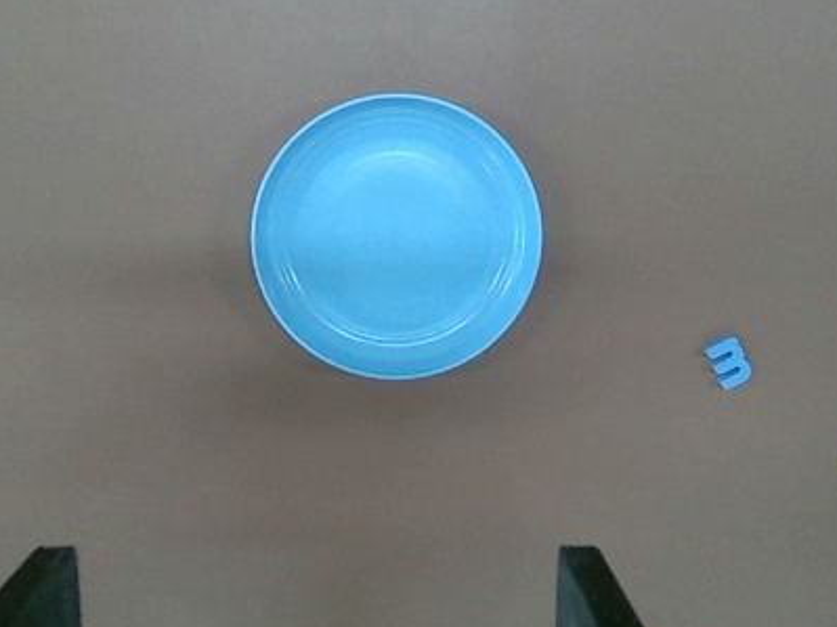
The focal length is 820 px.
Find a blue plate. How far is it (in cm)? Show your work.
Position in the image: (395, 210)
Endpoints: (252, 236), (540, 236)
Size in the image = 540 − 252 = 288 px
True size ≈ 19.5 cm
Depth = focal length × true size ÷ size in the image = 820 × 19.5 ÷ 288 = 55.5 cm
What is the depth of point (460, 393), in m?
0.599
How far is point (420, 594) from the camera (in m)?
0.629
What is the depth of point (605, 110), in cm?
56.1
